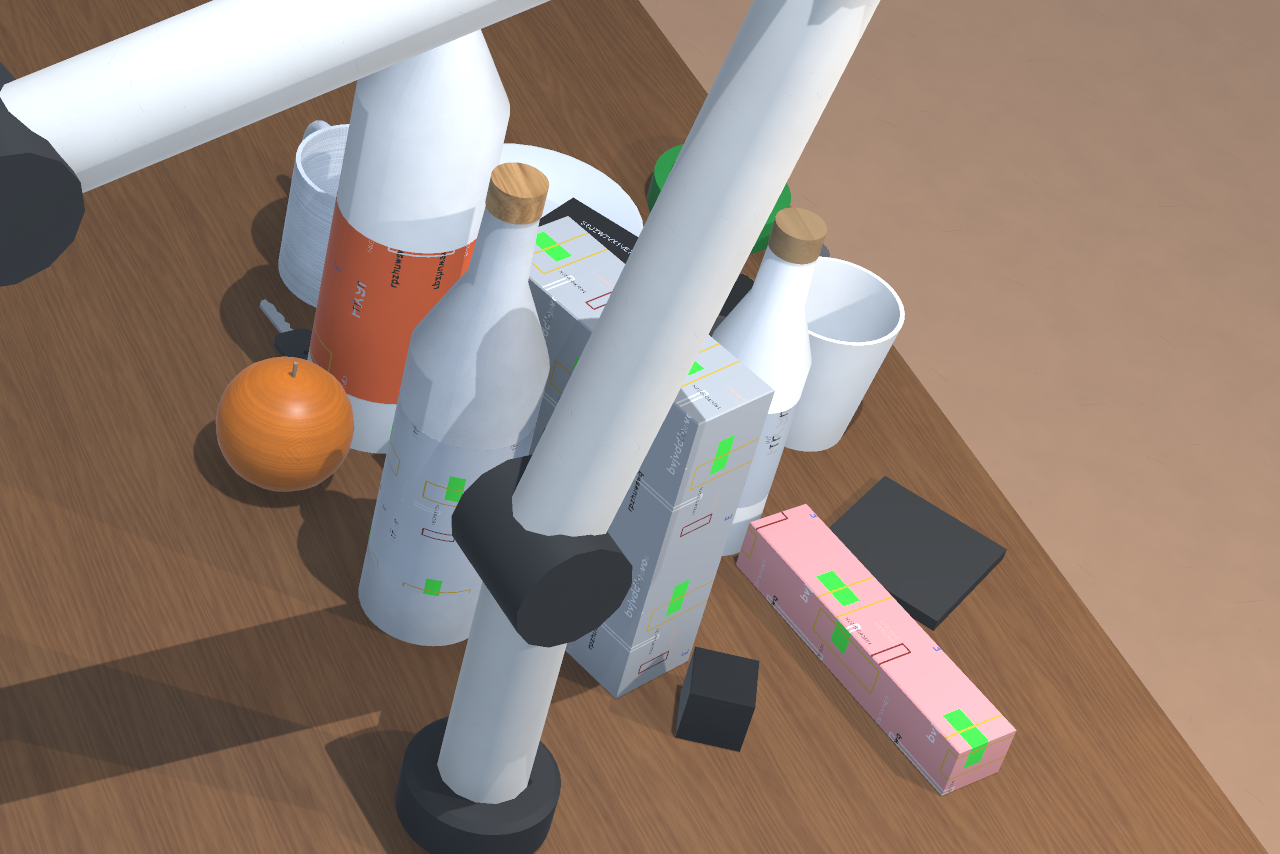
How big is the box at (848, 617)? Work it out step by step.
Real size ≈ 20.5 cm
Opposite edges: (761, 519), (989, 775)
Apparent size = √((989 − 761)² + (775 − 519)²) = 343 px
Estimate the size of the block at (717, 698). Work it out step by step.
Real size ≈ 5.1 cm
Opposite edges: (707, 744), (727, 654)
Apparent size = √((727 − 707)² + (744 − 654)²) = 92 px
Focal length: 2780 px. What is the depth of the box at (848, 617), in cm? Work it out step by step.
Depth = focal length × real size / apparent size = 2780 × 20.5 / 343 = 166.2 cm
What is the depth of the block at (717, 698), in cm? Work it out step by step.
Depth = focal length × real size / apparent size = 2780 × 5.1 / 92 = 154.1 cm
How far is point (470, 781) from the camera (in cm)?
143.9
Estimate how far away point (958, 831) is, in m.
1.553
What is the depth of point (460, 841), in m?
1.441
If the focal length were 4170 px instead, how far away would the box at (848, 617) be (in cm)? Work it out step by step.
Depth = focal length × real size / apparent size = 4170 × 20.5 / 343 = 249.2 cm
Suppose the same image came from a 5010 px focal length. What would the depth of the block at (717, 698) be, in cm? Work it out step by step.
Depth = focal length × real size / apparent size = 5010 × 5.1 / 92 = 277.7 cm
